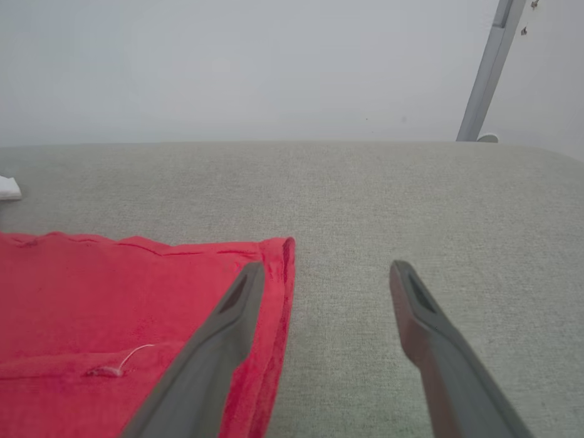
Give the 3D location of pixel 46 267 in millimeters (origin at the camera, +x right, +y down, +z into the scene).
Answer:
(-183, 36, 242)

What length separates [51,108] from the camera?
54.3 centimetres

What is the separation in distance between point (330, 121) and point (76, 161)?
0.375m

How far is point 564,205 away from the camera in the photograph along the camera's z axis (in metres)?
0.275

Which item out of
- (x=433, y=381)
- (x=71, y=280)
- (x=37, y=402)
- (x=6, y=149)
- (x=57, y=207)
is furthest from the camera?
(x=6, y=149)

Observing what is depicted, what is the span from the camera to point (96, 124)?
1.844 ft

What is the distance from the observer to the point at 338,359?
191mm

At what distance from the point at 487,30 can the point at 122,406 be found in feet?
1.987

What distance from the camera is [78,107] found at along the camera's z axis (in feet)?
1.775

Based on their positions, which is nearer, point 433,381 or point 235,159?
point 433,381

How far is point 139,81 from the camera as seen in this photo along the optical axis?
508 mm

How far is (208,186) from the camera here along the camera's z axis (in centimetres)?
31.9

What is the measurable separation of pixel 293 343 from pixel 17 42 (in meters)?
0.598

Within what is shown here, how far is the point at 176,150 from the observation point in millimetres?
379

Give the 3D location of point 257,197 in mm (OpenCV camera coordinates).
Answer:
(-33, -20, 301)

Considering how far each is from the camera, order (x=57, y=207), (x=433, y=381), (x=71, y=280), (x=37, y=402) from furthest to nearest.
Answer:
(x=57, y=207), (x=71, y=280), (x=37, y=402), (x=433, y=381)

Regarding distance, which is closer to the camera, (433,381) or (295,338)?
(433,381)

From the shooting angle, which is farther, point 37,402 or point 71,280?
point 71,280

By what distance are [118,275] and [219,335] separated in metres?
0.189

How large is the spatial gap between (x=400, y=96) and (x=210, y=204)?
0.386 m

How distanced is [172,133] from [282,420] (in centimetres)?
52.0

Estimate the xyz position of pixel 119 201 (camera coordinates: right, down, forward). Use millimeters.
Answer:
(-165, -17, 310)

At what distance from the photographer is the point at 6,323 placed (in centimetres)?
21.1
